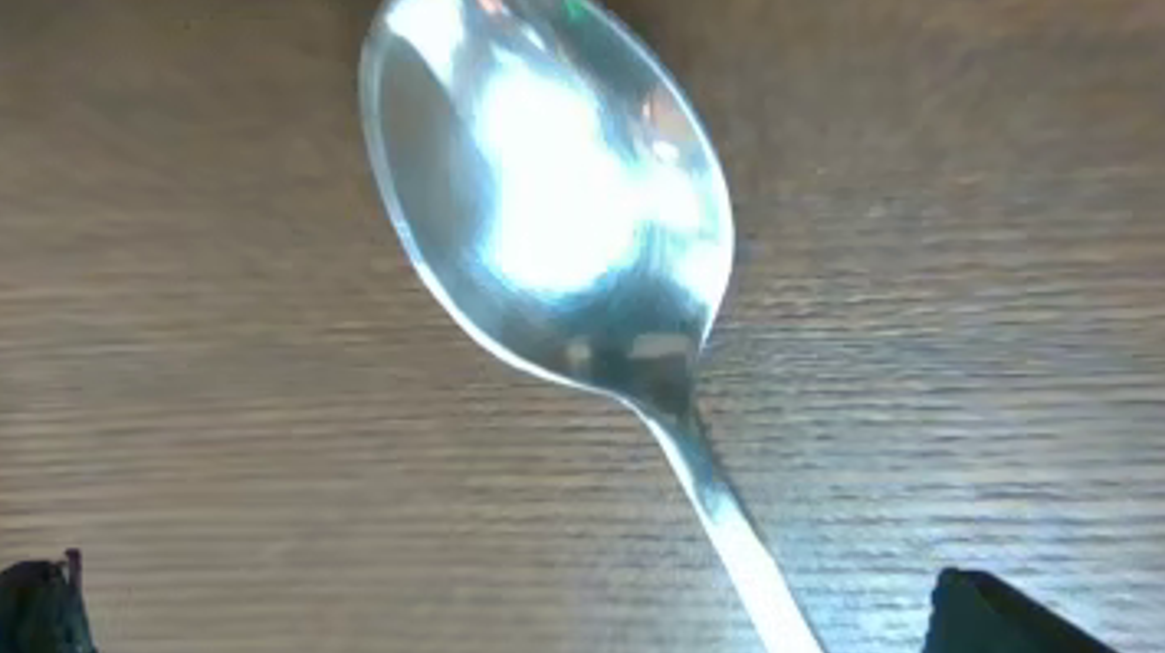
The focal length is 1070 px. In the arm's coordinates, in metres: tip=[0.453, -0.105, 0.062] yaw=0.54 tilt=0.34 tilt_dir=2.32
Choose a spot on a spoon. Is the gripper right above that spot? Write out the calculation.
Spoon: at (536, 136)
Spot straight below the gripper: (525, 424)
Gap right in the picture ~ 0.001 m
Gap up in the picture ~ 0.043 m
Picture right, in the arm's axes = (cos(yaw), sin(yaw)) = (cos(0.54), sin(0.54)) = (0.858, 0.514)
Picture up, in the arm's axes = (-sin(yaw), cos(yaw)) = (-0.514, 0.858)
Move = gap right * picture right + gap up * picture up = 0.001 * (0.858, 0.514) + 0.043 * (-0.514, 0.858) = (-0.021, 0.037) m
New position = tip + move = (0.453, -0.105) + (-0.021, 0.037) = (0.432, -0.068) m
Length of the move = sqrt((-0.021)**2 + 0.037**2) = 0.043 m
Lined up (within 0.02 m)? 0.043 >= 0.02, so no
